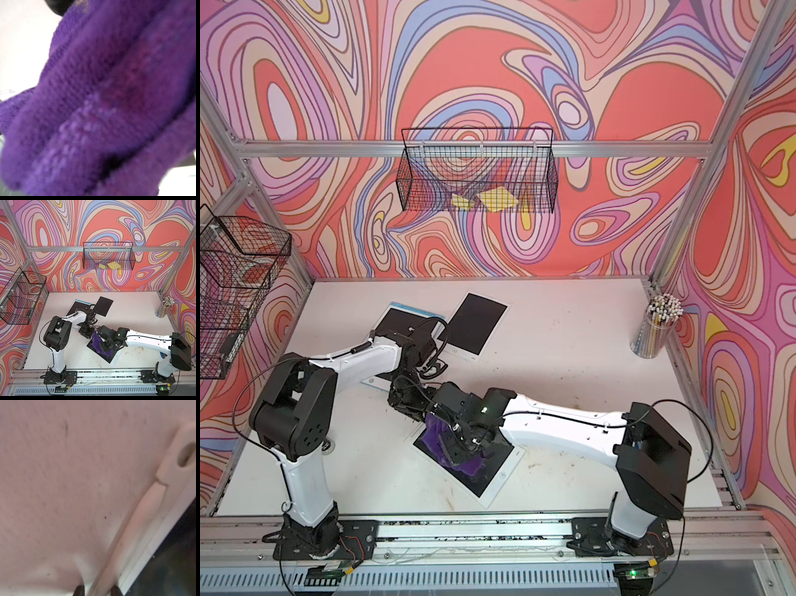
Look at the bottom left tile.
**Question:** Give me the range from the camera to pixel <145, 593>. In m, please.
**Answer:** Maybe 0.111 m.

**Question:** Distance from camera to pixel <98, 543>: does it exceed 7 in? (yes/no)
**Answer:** no

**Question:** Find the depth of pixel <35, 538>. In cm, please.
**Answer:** I'd estimate 6.9 cm.

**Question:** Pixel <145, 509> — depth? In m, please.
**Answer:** Close to 0.070 m.

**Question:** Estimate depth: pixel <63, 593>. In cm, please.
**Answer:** It's roughly 9.7 cm from the lens.

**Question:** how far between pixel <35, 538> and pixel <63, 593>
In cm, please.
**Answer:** The distance is about 4.8 cm.

